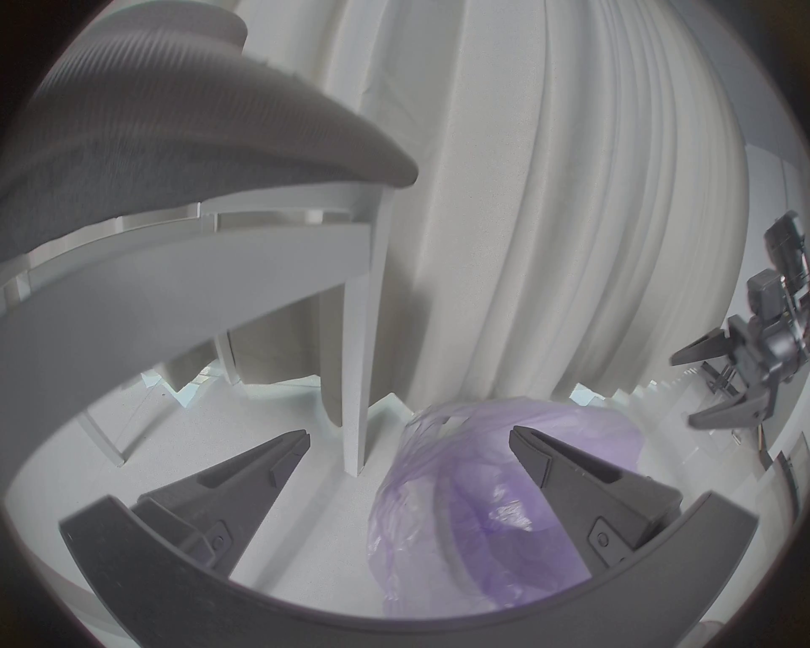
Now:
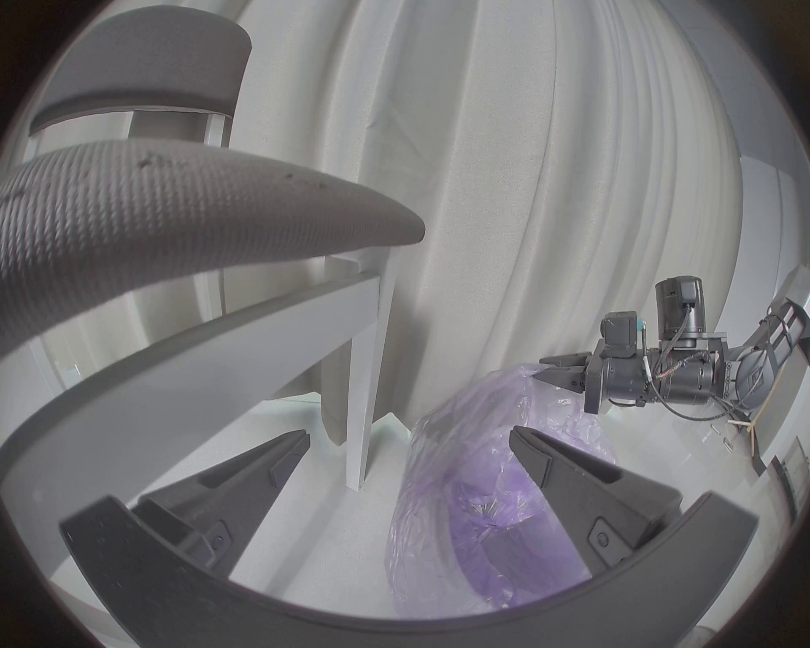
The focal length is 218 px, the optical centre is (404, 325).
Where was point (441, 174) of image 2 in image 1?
[438, 142]
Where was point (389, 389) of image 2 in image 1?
[389, 367]
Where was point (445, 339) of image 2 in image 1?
[447, 313]
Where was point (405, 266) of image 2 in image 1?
[400, 233]
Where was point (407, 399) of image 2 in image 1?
[409, 379]
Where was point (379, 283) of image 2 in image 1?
[370, 231]
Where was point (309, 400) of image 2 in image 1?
[309, 384]
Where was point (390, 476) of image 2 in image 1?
[392, 461]
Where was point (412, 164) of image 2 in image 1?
[407, 130]
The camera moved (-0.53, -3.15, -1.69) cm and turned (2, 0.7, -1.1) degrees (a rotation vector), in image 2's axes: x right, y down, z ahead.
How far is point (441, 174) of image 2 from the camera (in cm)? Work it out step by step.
In image 1: (438, 142)
Lens distortion: too large to triangulate
Estimated depth ≈ 29.6 cm
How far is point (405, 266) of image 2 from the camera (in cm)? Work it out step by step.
In image 1: (400, 233)
Lens distortion: small
Corrected for the turn = (400, 233) rotated by (-2, -0.7, 1.1) degrees = (399, 242)
Shift in y = 242 − 266 = -24 px
Pixels from centre = 242 − 325 = -83 px
Depth = (focal length × move down − pixels from centre × move ahead) / shift = (218 × (-3.15) − (-83) × (-1.69)) / (-24) = (-686.7 − 140.27) / (-24) = -826.97 / (-24) = 34.5 cm
